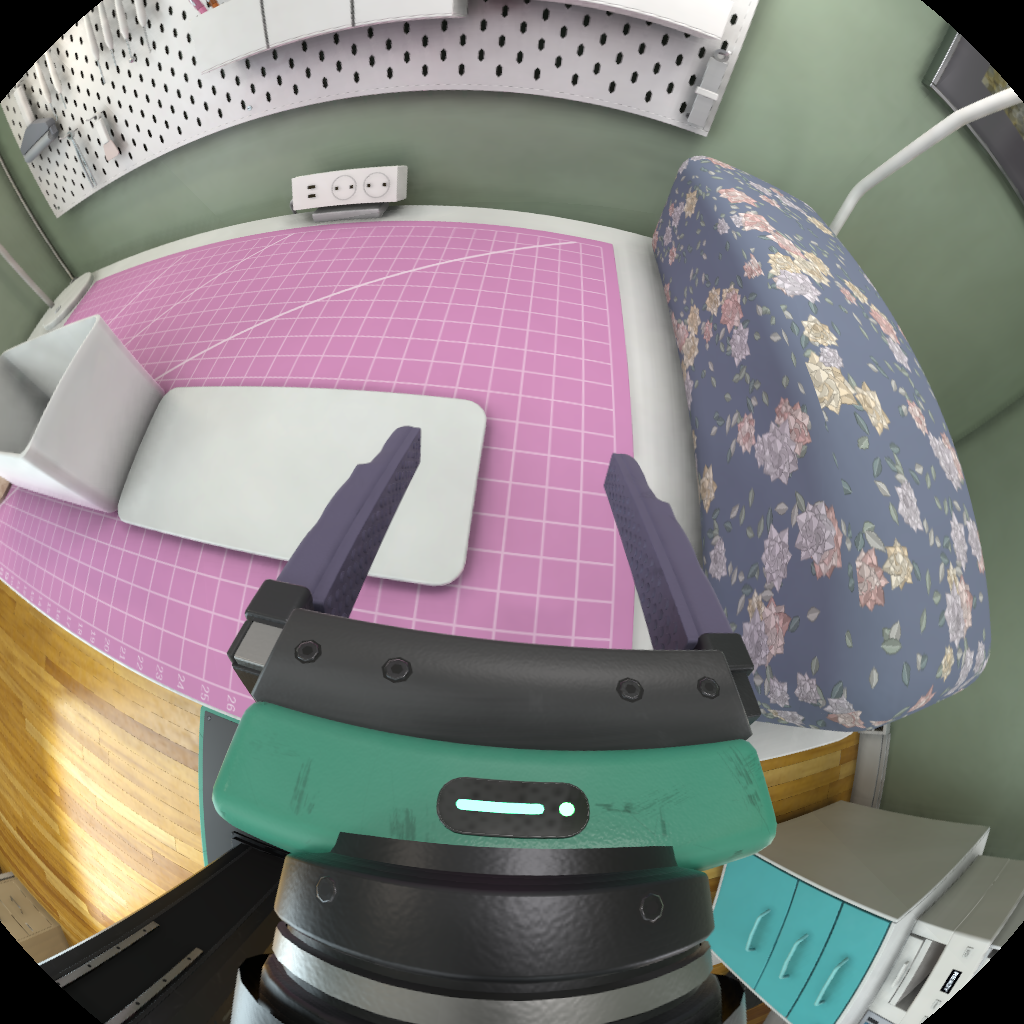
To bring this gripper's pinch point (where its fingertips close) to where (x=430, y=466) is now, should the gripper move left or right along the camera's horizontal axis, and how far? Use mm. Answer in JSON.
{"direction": "left", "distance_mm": 56}

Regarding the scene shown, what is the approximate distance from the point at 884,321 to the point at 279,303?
0.559m

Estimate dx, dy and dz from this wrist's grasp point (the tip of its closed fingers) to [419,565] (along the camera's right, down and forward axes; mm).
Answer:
(-58, 56, 70)

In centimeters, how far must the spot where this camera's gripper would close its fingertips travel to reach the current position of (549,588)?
11.4

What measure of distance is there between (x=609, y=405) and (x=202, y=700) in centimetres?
38.7

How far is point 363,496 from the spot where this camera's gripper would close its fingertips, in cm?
7.4

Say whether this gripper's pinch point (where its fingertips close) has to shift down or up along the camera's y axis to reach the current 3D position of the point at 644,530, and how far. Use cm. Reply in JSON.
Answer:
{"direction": "down", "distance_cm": 2.9}

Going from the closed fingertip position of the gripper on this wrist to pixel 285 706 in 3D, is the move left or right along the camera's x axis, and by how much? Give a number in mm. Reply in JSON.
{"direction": "left", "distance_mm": 34}

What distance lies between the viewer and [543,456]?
0.930 feet

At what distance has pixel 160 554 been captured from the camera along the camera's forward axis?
228 mm

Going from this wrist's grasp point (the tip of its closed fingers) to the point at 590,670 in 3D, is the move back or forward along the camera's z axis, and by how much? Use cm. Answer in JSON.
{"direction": "back", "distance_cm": 10.7}

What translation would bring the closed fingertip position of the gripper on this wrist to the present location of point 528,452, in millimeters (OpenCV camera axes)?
(11, -19, 117)

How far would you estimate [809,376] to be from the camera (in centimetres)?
15.7

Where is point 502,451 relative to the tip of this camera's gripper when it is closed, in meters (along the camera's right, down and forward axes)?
(-0.008, -0.020, 0.115)

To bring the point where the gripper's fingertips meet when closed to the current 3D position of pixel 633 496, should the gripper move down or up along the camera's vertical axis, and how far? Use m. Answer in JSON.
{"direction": "down", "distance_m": 0.018}

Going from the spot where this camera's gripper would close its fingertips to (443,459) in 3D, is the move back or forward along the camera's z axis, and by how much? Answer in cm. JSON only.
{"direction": "forward", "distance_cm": 9.6}

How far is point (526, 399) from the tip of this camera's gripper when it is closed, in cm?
14.8

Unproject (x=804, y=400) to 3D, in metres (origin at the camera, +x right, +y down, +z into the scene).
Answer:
(0.150, -0.057, 0.159)

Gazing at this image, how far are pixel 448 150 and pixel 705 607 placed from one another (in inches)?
22.90

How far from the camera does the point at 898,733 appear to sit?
0.681 meters
